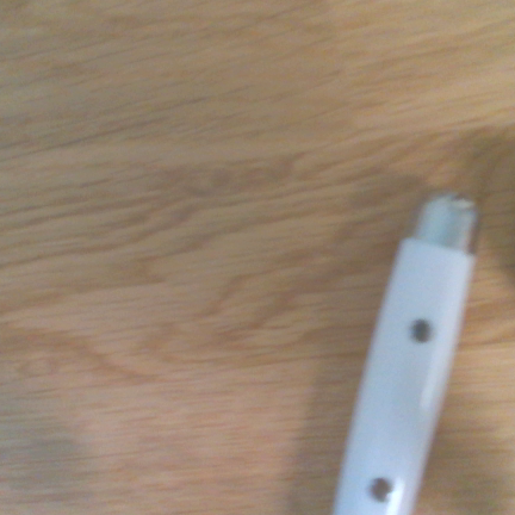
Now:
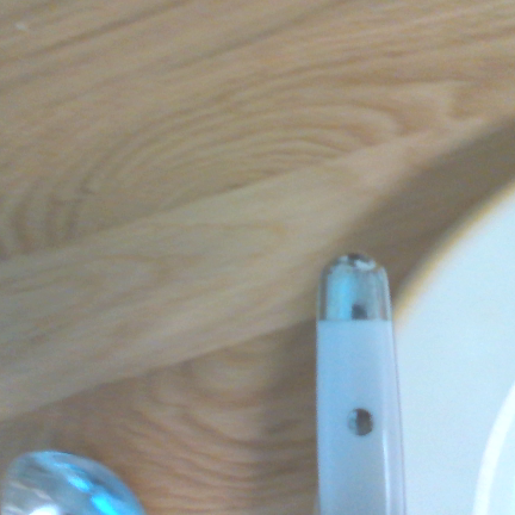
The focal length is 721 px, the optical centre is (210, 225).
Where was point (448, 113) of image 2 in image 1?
out of view
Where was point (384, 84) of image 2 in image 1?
out of view
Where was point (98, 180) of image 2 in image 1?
out of view
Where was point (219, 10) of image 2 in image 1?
out of view
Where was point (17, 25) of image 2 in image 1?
out of view
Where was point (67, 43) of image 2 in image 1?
out of view
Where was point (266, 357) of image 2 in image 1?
out of view
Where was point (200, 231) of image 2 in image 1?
out of view
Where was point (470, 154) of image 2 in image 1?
out of view
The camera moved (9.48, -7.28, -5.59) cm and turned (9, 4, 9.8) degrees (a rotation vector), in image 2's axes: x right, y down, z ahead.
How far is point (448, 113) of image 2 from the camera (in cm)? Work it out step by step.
Match in image 1: out of view, so can't triangulate
Depth by eye ~ 25.2 cm
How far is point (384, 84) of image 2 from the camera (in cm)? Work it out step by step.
Match in image 1: out of view, so can't triangulate
Depth by eye ~ 25.6 cm
